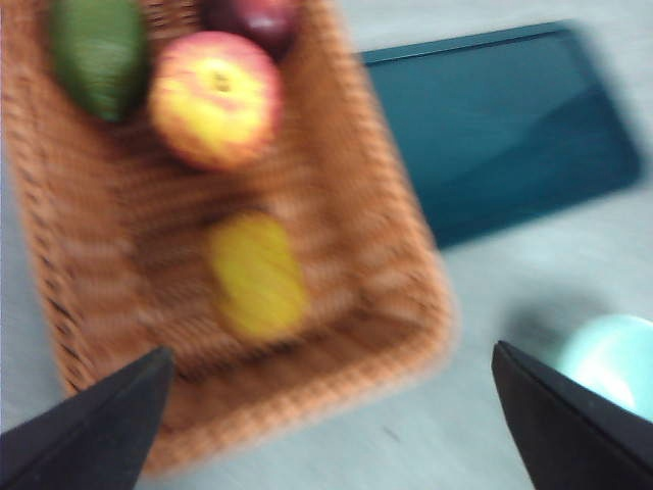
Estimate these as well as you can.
<question>Report the distance the green avocado seen at <98, 36> lies ahead of the fingertips along the gripper's heading. A rough figure will do. Don't use digits.</question>
<answer>seventeen centimetres</answer>
<question>The brown-yellow oval fruit seen at <261, 295> closer than 8 centimetres to the fingertips?</question>
<answer>no</answer>
<question>sideways + vertical offset from gripper axis to the green avocado seen at <98, 36>
A rough figure will do. Don't use digits.</question>
<answer>left by thirteen centimetres / up by nine centimetres</answer>
